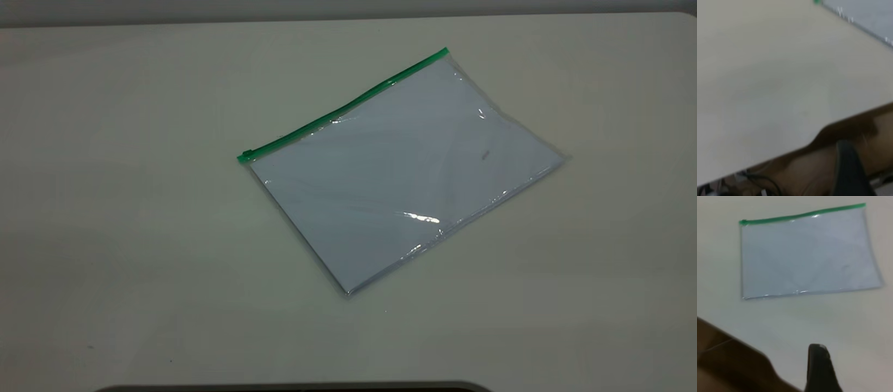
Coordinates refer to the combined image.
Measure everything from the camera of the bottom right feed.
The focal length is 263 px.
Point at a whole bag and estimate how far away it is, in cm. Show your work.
Pixel: (807, 253)
Edges: (740, 263), (870, 245)
Size in the image = √((870 - 740)² + (263 - 245)²) = 131 px
Real size ≈ 29.6 cm
Depth = focal length · real size / size in the image = 263 · 29.6 / 131 = 59.4 cm
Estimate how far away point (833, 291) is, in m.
0.56
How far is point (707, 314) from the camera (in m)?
0.55
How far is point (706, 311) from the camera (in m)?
0.56
